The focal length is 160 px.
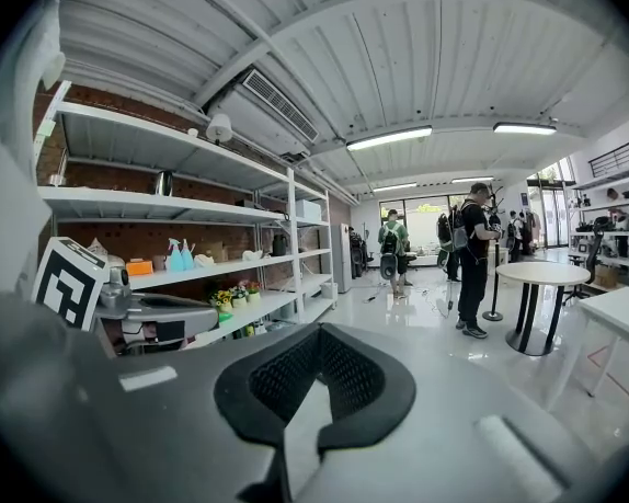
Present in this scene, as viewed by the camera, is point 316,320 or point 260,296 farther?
point 316,320

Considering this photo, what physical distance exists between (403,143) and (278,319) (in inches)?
139.17

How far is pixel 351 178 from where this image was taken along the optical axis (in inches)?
166.87

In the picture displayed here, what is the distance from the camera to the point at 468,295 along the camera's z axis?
4.203 feet

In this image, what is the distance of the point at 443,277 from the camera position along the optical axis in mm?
3534

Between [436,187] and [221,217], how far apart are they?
5980 mm

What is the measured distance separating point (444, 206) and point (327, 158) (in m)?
4.210

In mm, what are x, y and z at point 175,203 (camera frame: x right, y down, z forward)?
(-781, -269, 766)

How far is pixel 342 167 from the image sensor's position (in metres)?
3.611

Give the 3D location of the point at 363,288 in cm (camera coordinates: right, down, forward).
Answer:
(110.1, 84.8, 360.5)

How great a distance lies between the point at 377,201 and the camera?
5406 millimetres

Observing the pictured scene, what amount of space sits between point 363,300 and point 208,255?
8.204 ft

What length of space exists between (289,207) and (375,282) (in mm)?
3206

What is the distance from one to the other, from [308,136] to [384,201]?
4.190 metres

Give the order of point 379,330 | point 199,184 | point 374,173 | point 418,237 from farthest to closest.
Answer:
point 418,237 → point 374,173 → point 379,330 → point 199,184

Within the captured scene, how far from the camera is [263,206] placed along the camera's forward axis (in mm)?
2149

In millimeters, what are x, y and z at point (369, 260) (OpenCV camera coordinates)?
(1929, 308, 5580)

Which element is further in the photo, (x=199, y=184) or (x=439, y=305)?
(x=439, y=305)

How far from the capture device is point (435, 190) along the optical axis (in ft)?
14.640

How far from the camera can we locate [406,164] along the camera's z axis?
3.304m

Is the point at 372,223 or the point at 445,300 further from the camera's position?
the point at 372,223

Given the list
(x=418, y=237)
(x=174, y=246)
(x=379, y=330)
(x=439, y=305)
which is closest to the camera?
(x=174, y=246)

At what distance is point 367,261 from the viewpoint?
5497 millimetres
